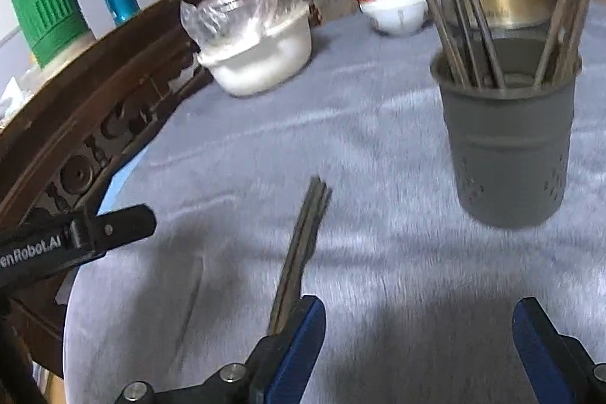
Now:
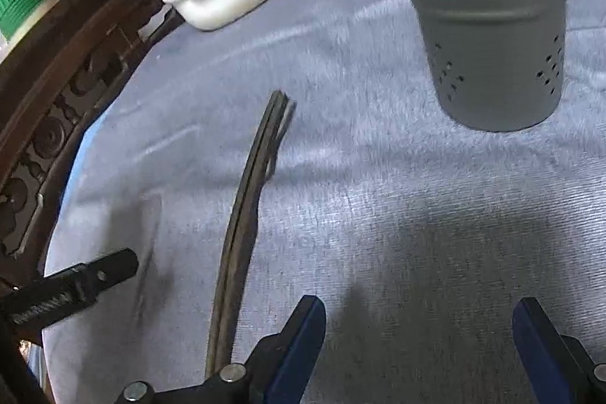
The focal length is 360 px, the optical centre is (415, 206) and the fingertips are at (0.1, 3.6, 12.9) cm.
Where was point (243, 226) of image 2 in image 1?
[288, 300]
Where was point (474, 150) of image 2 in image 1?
[489, 246]
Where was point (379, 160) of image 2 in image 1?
[409, 251]
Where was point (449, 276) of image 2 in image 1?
[466, 350]
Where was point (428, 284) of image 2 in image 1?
[448, 356]
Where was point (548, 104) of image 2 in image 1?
[551, 207]
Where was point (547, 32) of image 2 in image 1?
[554, 154]
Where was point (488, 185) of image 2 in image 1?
[500, 278]
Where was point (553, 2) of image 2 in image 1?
[561, 131]
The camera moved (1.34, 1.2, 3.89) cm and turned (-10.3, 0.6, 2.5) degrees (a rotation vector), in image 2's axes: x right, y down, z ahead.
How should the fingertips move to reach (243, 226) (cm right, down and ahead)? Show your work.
Match in image 1: (288, 300)
Lens distortion: too large to triangulate
Depth ≈ 18.5 cm
Right of the camera ≈ -9.7 cm
Down from the camera ≈ 1.1 cm
From the fingertips = (right, down, depth) - fingertips = (-9.7, 1.1, 18.5) - (0.1, 3.6, 12.9) = (-9.8, -2.5, 5.6) cm
Between the fingers? no
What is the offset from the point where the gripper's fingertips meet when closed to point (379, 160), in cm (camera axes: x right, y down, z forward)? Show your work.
Match in image 1: (409, 251)
Lens distortion: small
With the camera's turn undone = (409, 251) rotated by (10.3, -0.6, -2.5) degrees = (406, 186)
Shift in x = 406 - 379 = 27 px
Pixels from centre = 406 - 415 = -9 px
Depth = (focal length * move right - pixels from centre * move ahead) / shift = (360 * 1.34 - (-9) * 3.89) / 27 = (482.4 - (-35.01)) / 27 = 517.41 / 27 = 19.2 cm
Right of the camera = (x - centre x) * depth / focal length = (379 - 415) * 19.2 / 360 = -1.9 cm
Down from the camera = (y - centre y) * depth / focal length = (160 - 206) * 19.2 / 360 = -2.5 cm
From the fingertips = (right, down, depth) - fingertips = (-1.9, -2.5, 19.2) - (0.1, 3.6, 12.9) = (-2.0, -6.1, 6.3) cm
Between the fingers? no
